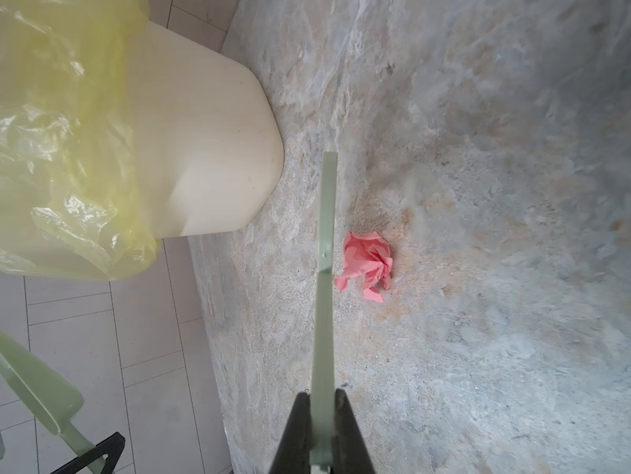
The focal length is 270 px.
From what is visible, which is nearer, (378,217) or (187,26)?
(378,217)

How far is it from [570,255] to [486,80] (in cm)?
11.3

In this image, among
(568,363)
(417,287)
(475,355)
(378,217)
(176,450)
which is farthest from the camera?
(176,450)

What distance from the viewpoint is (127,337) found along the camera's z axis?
58.4cm

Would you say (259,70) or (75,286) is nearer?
(259,70)

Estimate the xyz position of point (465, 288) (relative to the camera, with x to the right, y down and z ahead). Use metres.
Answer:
(0.109, 0.036, 0.190)

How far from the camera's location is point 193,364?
0.633 meters

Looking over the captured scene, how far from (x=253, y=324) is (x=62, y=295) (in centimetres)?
44.6

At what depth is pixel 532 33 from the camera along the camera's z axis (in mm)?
163

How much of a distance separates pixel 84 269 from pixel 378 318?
0.288 meters

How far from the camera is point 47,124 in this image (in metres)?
0.174

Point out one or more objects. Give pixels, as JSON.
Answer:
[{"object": "brush", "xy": [323, 245]}]

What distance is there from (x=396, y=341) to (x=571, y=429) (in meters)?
0.116

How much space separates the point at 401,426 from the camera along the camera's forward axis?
23.3 centimetres

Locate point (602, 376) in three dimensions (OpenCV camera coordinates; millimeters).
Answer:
(156, 70, 140)

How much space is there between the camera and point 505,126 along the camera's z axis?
0.564ft

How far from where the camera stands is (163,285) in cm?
66.2

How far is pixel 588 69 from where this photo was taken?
0.146 meters
